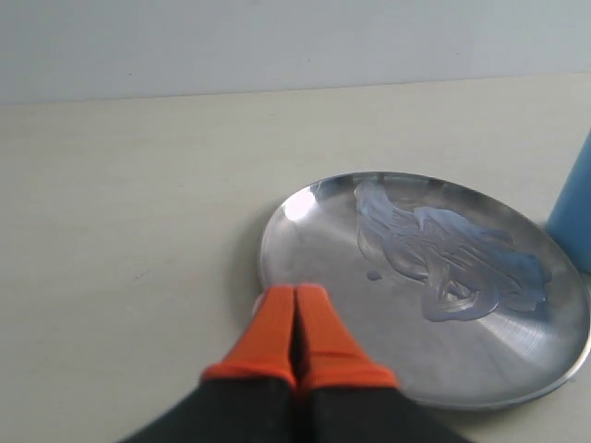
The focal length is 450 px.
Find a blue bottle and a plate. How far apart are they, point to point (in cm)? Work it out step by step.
Blue bottle: at (569, 221), depth ≈ 38.7 cm
Plate: at (454, 291), depth ≈ 35.7 cm
Offset in the image plane ≈ 11.8 cm
Depth offset = 38.7 − 35.7 = 3.0 cm
Total distance = √(offset in the image plane² + depth offset²) = √(11.8² + 3.0²) = 12.2 cm
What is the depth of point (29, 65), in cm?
57.5
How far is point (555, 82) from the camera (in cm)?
75.8
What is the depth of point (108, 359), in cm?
29.6
